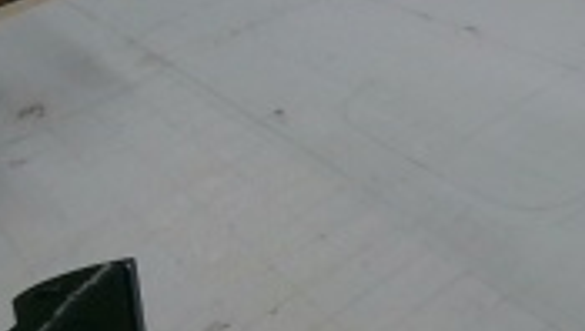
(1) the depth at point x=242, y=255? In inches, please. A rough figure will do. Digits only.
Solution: 11
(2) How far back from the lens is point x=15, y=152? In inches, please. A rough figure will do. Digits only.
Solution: 16
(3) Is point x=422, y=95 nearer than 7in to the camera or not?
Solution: no
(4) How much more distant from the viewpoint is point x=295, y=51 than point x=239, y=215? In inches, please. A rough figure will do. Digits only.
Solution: 5
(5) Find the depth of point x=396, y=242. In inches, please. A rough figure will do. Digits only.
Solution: 11
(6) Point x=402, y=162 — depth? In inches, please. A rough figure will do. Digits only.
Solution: 12
